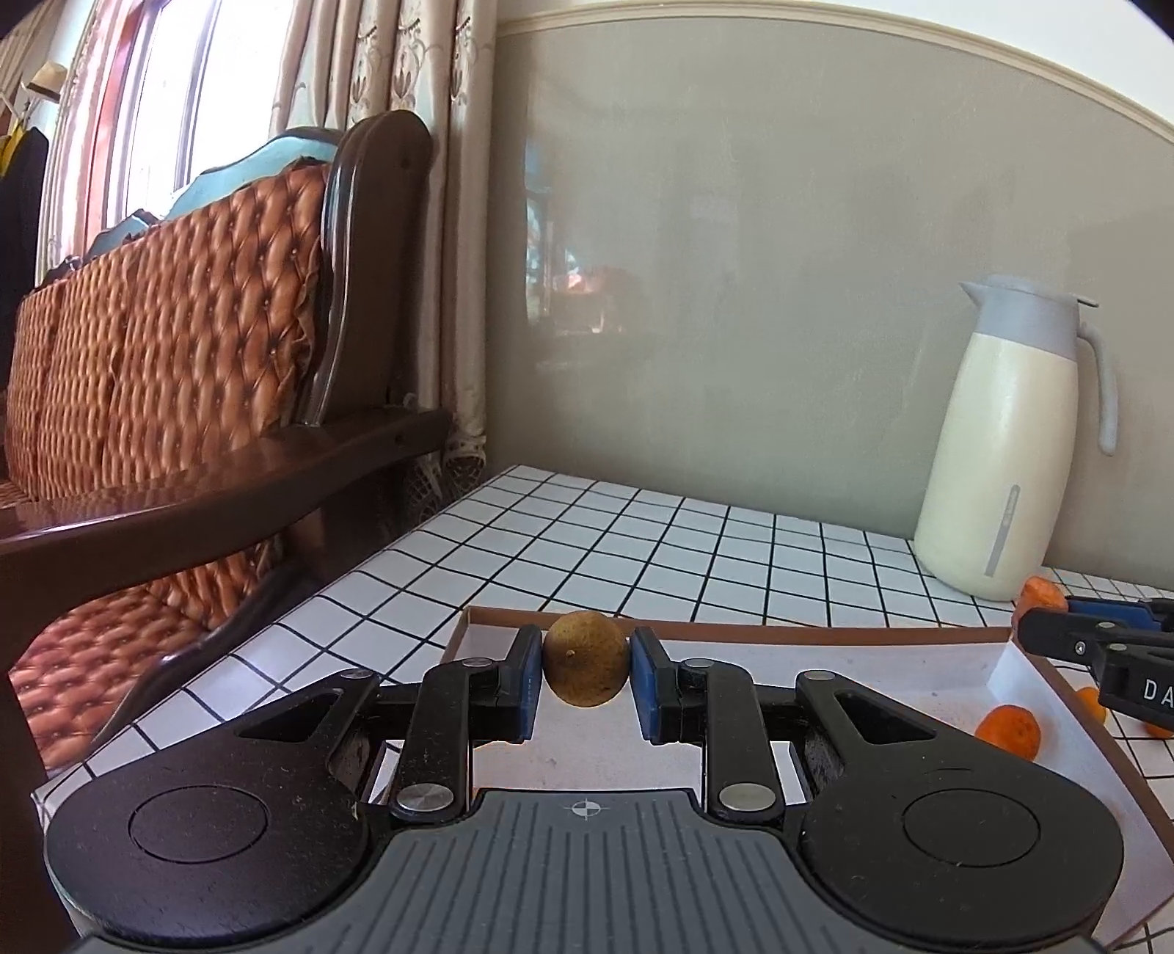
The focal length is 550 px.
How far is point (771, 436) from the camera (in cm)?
55.1
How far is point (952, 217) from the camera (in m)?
0.403
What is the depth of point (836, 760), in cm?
6.8
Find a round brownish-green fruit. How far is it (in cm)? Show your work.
Location: (585, 647)
Edges: (586, 610), (586, 707)
Size in the image = 707 − 610 = 97 px
Actual size ≈ 2.6 cm
Distance from the camera = focal length × actual size / size in the image = 550 × 2.6 / 97 = 14.7 cm
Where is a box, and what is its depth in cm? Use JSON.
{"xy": [952, 674], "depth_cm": 26.7}
